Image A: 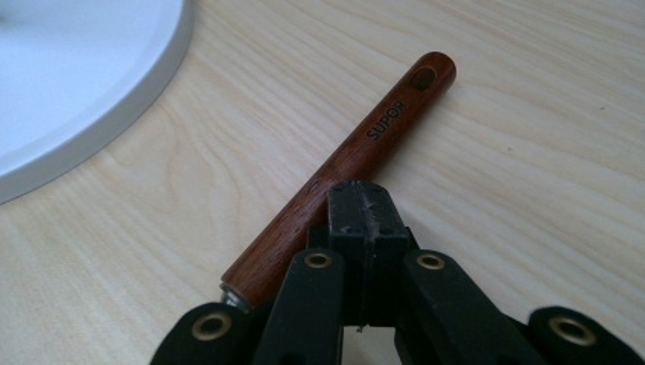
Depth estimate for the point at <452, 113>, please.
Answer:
146 millimeters
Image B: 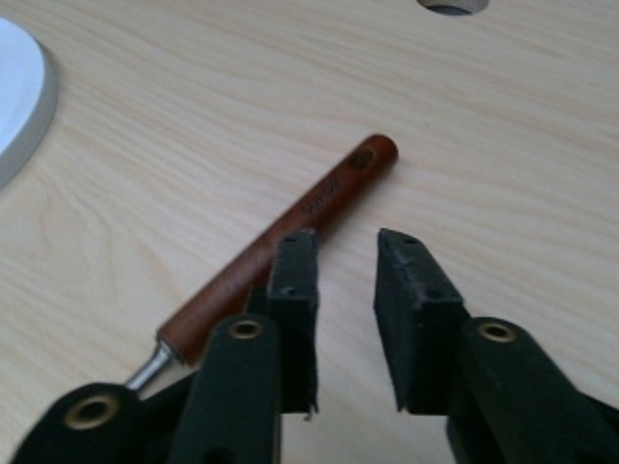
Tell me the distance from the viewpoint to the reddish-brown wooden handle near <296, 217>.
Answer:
166 millimeters
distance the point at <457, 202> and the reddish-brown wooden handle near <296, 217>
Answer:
74 millimeters
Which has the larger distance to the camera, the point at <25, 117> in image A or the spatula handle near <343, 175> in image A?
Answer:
the point at <25, 117> in image A
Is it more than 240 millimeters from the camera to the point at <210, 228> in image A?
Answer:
no
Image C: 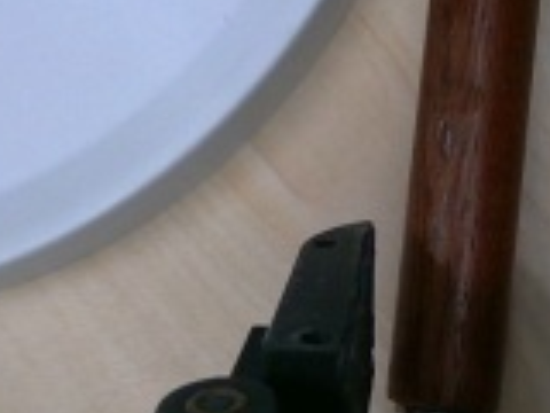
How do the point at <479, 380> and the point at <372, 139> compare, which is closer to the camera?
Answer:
the point at <479, 380>
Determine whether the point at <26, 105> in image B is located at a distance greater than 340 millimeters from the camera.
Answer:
no
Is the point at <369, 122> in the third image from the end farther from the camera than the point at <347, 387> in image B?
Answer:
no
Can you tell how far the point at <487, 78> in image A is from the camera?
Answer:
155 millimeters
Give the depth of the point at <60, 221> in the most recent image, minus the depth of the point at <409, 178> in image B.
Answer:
-61 millimeters
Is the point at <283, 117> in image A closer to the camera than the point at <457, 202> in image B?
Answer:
yes
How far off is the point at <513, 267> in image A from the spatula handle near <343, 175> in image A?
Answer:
69 millimeters
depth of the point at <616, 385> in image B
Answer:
142 millimeters
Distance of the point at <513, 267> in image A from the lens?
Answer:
114 millimeters
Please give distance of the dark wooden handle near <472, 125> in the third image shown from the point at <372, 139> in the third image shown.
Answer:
37 millimeters
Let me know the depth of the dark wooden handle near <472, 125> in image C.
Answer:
98 millimeters
